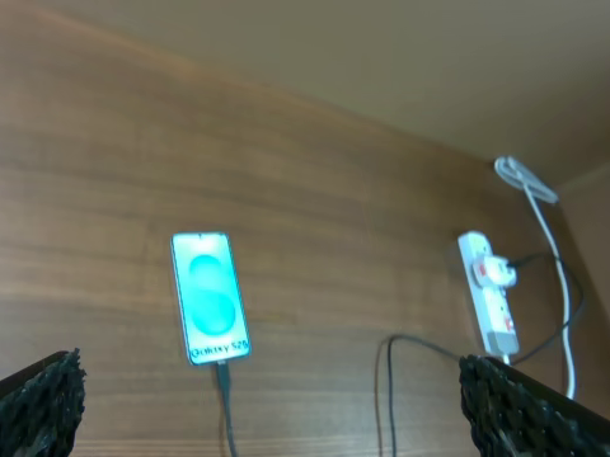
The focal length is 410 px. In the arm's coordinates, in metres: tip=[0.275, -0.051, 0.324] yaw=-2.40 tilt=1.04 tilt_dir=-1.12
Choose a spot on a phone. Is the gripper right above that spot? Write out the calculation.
Phone: at (212, 315)
Spot straight below the gripper: (106, 436)
Offset right in the image ~ 0.084 m
Offset up in the image ~ 0.121 m
Image right, in the arm's axes = (cos(yaw), sin(yaw)) = (cos(-2.40), sin(-2.40)) = (-0.737, -0.675)
Image up, in the arm's axes = (-sin(yaw), cos(yaw)) = (0.675, -0.737)
Move = offset right * image right + offset up * image up = 0.084 * (-0.737, -0.675) + 0.121 * (0.675, -0.737) = (0.020, -0.146) m
New position = tip + move = (0.275, -0.051) + (0.020, -0.146) = (0.295, -0.197) m
Distance to move = sqrt(0.020**2 + (-0.146)**2) = 0.147 m
Lined up (within 0.02 m)? 0.147 >= 0.02, so no
